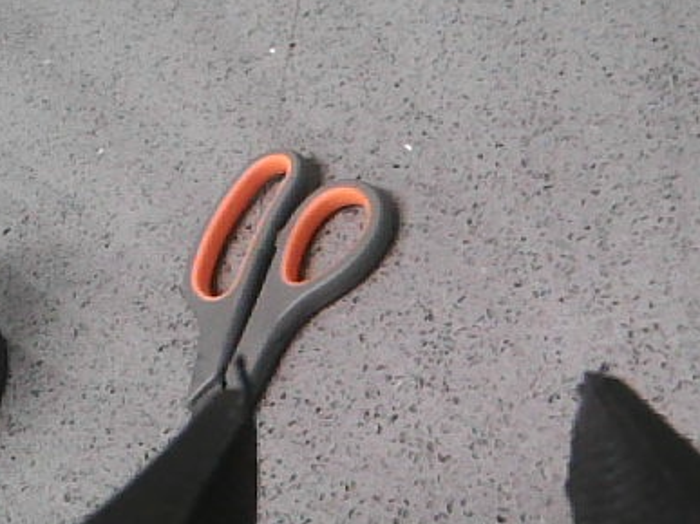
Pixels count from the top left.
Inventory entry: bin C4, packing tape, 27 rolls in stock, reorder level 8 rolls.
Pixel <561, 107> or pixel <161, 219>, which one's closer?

I'd say pixel <561, 107>.

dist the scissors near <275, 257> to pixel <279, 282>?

Best guess: 12 mm.

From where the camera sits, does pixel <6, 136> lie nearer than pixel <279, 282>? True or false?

false

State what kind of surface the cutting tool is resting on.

The scissors are on a speckled grey surface.

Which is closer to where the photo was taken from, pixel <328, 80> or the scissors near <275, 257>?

The scissors near <275, 257> are in front.

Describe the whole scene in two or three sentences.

A pair of scissors with grey and orange handles lies on a speckled grey surface. Two dark, blurry gripper fingers reach in from the bottom of the view, with the left one covering the blade end of the scissors. Part of a dark object shows at the left edge.

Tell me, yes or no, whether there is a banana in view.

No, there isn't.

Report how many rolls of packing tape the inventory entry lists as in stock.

The entry lists 27 rolls of packing tape in stock.

